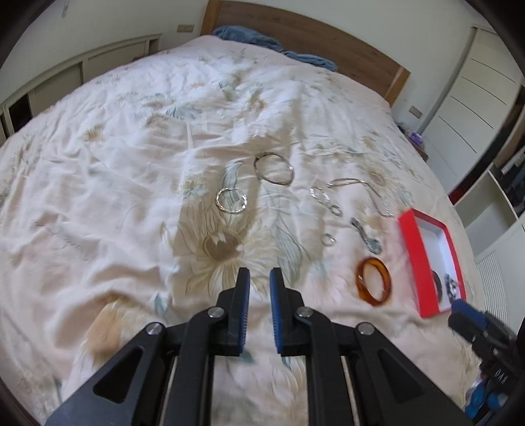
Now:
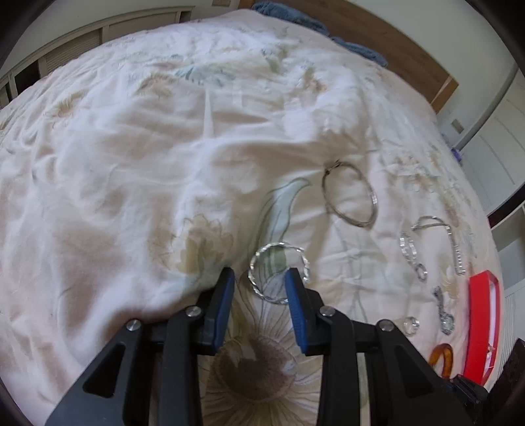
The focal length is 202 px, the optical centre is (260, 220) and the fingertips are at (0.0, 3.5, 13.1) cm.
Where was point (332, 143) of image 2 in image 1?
[260, 142]
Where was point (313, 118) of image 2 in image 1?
[248, 130]
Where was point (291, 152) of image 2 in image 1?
[233, 149]
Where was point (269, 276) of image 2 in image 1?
[232, 202]
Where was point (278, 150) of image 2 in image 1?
[226, 149]
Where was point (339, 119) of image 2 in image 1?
[265, 128]
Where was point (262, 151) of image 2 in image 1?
[218, 150]
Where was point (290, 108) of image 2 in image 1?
[237, 126]
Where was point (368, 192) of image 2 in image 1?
[288, 167]
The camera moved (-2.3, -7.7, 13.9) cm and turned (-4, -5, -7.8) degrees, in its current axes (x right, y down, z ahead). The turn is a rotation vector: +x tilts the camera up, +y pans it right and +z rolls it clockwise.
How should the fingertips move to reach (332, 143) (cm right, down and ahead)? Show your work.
In image 1: (260, 142)
Lens distortion: too large to triangulate
Estimated depth ≈ 17.9 cm
Right of the camera ≈ 7.2 cm
Down from the camera ≈ -7.6 cm
From the fingertips = (right, down, depth) - fingertips = (7.2, -7.6, 17.9) - (0.0, 3.5, 13.1) = (7.2, -11.1, 4.8) cm
If I closed now, would that point be between the fingertips? no
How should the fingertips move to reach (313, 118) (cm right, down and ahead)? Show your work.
In image 1: (248, 130)
Lens distortion: too large to triangulate
Estimated depth ≈ 18.2 cm
Right of the camera ≈ 5.5 cm
Down from the camera ≈ -10.5 cm
From the fingertips = (right, down, depth) - fingertips = (5.5, -10.5, 18.2) - (0.0, 3.5, 13.1) = (5.5, -14.0, 5.1) cm
If I closed now, would that point be between the fingertips? no
